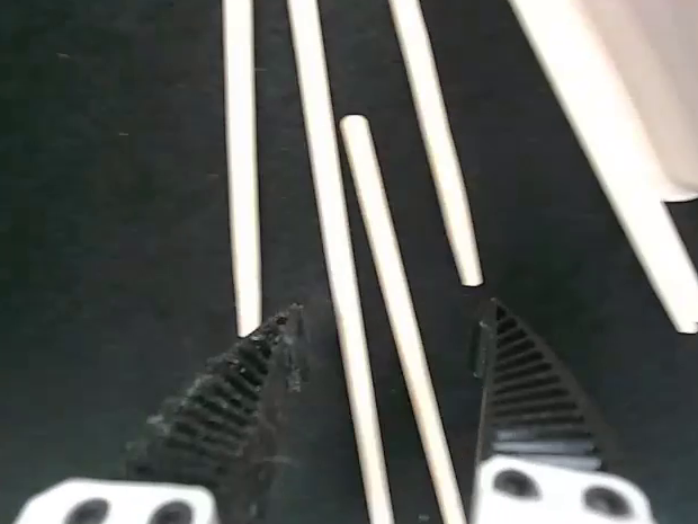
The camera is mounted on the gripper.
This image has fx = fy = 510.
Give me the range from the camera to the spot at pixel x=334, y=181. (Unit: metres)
~0.145m
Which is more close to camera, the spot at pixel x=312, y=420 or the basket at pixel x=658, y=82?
the basket at pixel x=658, y=82
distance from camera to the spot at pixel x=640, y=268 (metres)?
~0.171m
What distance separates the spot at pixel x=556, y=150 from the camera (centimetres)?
~15.6cm
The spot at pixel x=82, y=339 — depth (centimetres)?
~14.3cm
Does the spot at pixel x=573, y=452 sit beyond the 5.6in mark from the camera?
no
